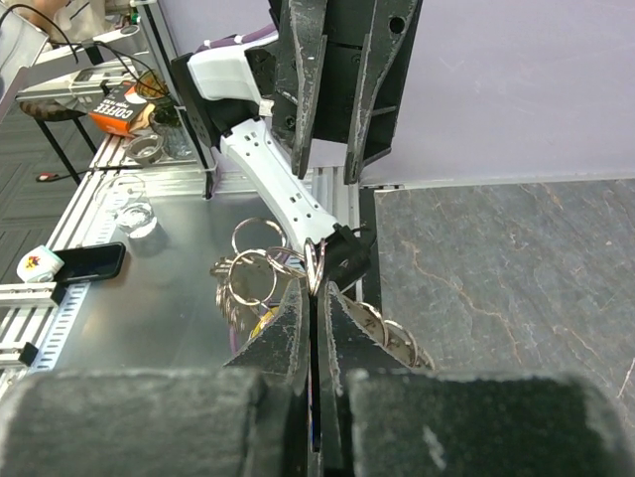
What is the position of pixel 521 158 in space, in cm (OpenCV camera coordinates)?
(39.7, -15.6, 82.6)

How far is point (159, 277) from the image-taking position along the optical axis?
0.730 metres

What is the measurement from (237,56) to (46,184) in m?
2.230

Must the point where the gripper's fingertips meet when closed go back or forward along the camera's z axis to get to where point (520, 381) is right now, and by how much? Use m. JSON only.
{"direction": "back", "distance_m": 0.116}

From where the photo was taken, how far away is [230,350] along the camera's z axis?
2.067ft

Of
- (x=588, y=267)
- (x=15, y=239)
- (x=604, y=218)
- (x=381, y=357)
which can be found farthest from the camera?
(x=15, y=239)

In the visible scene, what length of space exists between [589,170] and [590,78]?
8.39 inches

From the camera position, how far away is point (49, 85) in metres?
1.172

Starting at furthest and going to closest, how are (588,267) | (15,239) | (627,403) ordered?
(15,239) → (588,267) → (627,403)

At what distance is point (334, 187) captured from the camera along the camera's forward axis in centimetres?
83.6

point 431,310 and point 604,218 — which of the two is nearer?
point 431,310

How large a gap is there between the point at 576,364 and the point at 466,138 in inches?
16.91

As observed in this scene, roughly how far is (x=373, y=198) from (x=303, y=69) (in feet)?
2.080

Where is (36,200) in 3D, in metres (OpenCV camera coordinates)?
(-1.407, -0.191, 2.135)

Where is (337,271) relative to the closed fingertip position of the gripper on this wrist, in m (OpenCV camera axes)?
(0.027, 0.024, 0.394)

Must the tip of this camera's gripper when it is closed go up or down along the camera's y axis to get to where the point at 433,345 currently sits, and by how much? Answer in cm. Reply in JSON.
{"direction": "down", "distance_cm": 13.4}

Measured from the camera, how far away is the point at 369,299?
2.186 feet

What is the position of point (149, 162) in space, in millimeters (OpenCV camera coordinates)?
(-368, -166, 937)

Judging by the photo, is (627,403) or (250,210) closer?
(627,403)

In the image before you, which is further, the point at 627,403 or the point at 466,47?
the point at 466,47

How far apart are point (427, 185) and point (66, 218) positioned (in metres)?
0.716

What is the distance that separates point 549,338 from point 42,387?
2.208 ft

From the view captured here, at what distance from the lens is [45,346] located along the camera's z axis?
665mm

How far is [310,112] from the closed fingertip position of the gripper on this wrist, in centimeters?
7.7

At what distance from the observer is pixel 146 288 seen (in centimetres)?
71.8

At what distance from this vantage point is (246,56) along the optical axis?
1.326ft

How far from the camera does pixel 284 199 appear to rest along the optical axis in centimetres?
55.5
